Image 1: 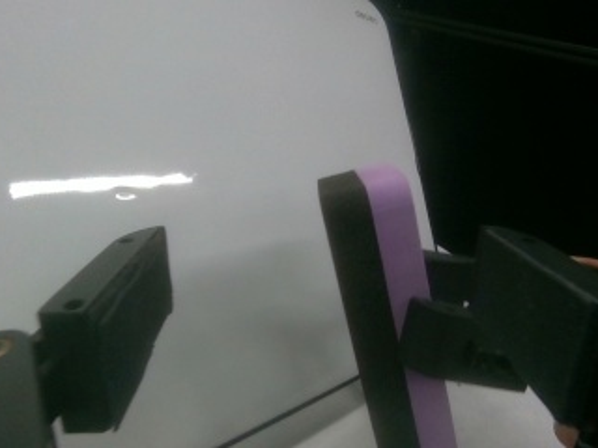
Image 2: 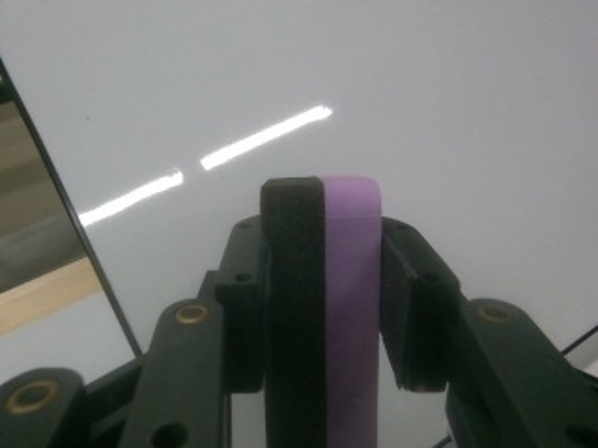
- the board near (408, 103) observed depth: 23.2 centimeters
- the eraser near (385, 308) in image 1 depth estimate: 12.6 centimeters
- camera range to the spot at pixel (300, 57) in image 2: 21.6 centimeters
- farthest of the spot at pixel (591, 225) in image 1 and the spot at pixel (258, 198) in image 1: The spot at pixel (591, 225) in image 1
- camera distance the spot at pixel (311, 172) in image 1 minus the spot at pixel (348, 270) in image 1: 13.6 centimeters
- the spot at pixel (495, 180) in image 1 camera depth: 126.6 centimeters
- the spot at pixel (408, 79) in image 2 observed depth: 23.4 centimeters
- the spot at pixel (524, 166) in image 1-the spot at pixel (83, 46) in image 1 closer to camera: The spot at pixel (83, 46) in image 1
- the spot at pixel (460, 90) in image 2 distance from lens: 24.4 centimeters
